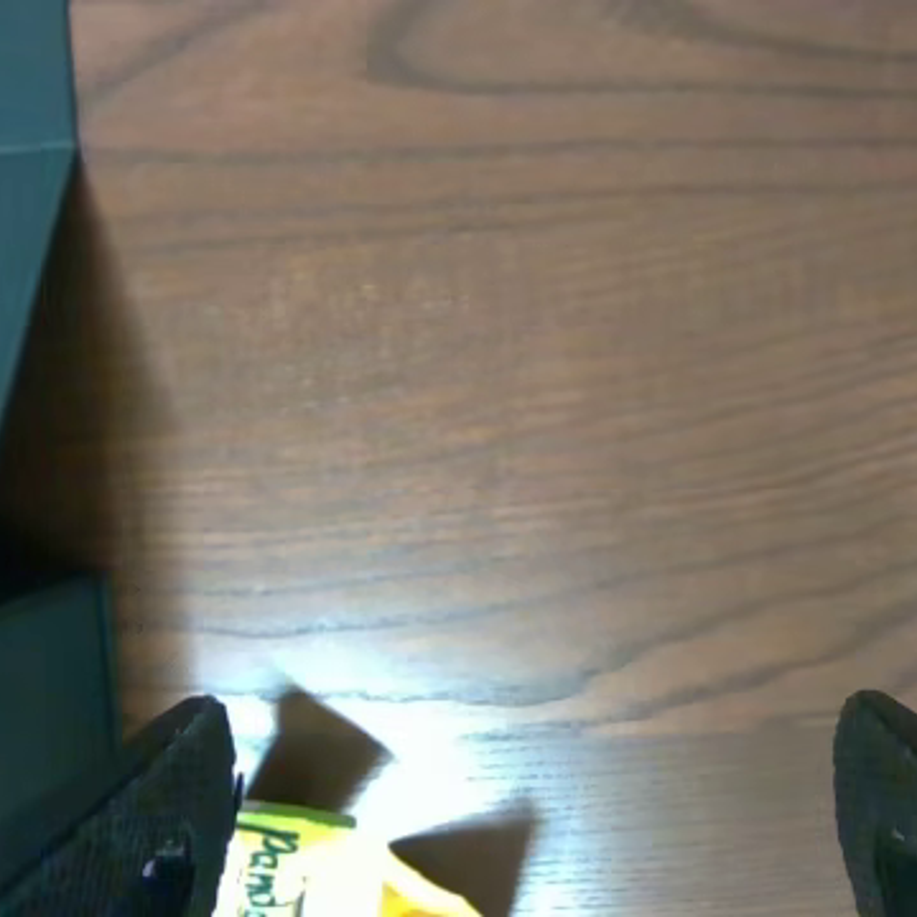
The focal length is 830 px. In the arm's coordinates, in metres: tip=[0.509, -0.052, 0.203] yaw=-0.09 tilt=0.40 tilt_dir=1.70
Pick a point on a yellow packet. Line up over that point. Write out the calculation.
Yellow packet: pixel (306, 869)
Where the gripper would land: (577, 527)
Offset right in the picture ≈ -0.096 m
Offset up in the picture ≈ -0.124 m
Picture right, in the arm's axes = (cos(yaw), sin(yaw)) = (cos(-0.09), sin(-0.09)) = (0.996, -0.090)
Picture up, in the arm's axes = (-sin(yaw), cos(yaw)) = (0.090, 0.996)
Move = offset right * picture right + offset up * picture up = -0.096 * (0.996, -0.090) + (-0.124) * (0.090, 0.996) = (-0.107, -0.115) m
Goal = tip + move = (0.509, -0.052) + (-0.107, -0.115) = (0.402, -0.167) m
Distance to move = sqrt((-0.107)^2 + (-0.115)^2) = 0.157 m
Lined up before the move (within 0.02 m)? 0.157 >= 0.02, so no
